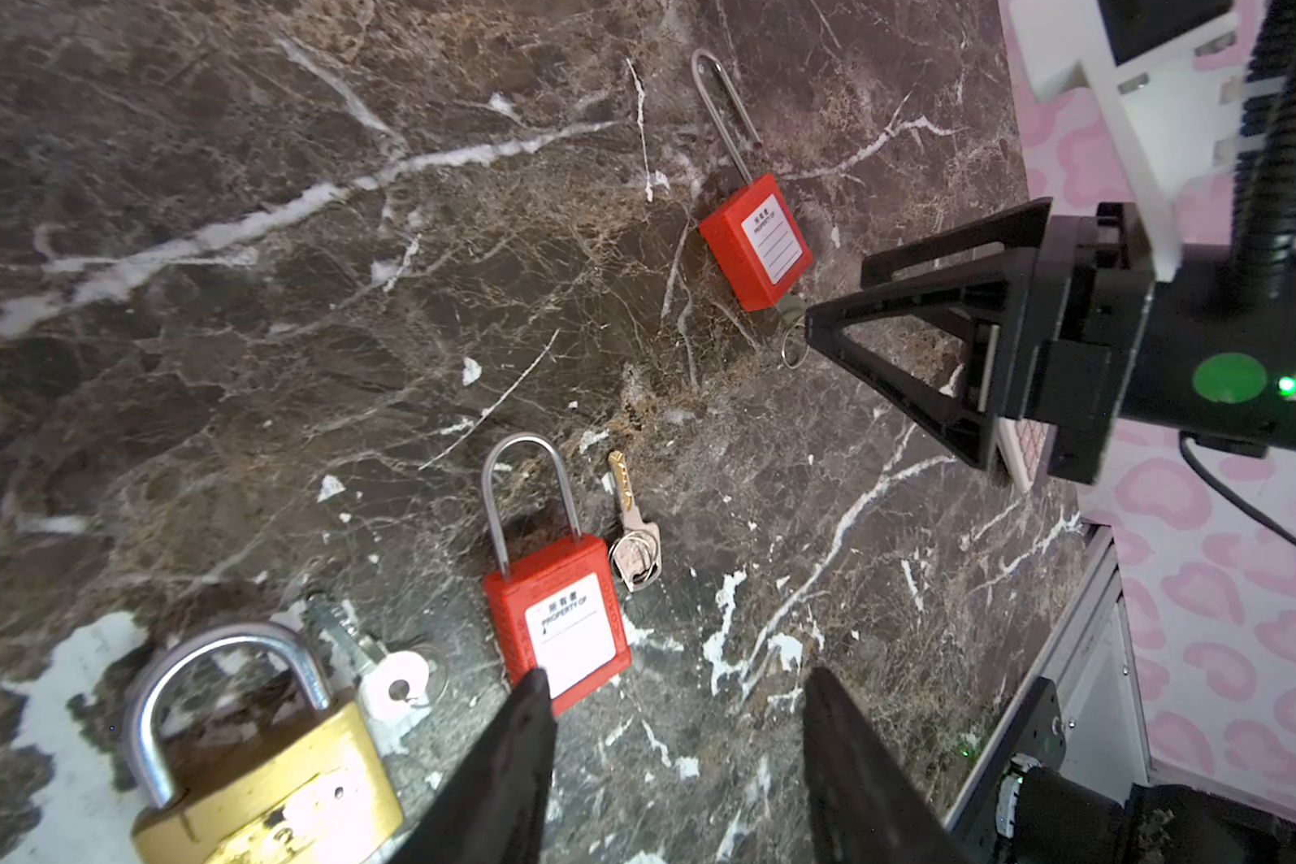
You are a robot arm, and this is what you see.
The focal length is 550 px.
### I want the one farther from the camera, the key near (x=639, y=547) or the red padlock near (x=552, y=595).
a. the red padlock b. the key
b

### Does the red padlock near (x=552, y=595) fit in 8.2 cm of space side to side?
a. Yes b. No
a

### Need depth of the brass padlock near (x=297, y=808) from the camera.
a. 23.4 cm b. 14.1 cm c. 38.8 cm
b

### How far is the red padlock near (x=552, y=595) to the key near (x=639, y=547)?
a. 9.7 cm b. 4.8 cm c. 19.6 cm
b

